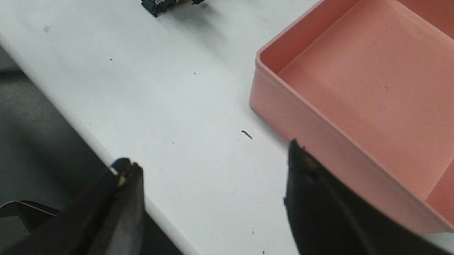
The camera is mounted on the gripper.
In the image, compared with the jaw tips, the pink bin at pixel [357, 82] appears higher.
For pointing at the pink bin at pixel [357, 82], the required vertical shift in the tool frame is down.
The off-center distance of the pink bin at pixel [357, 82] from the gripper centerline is 0.190 m to the right.
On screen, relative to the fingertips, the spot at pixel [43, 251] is lower.
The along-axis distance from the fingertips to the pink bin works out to 0.370 m.
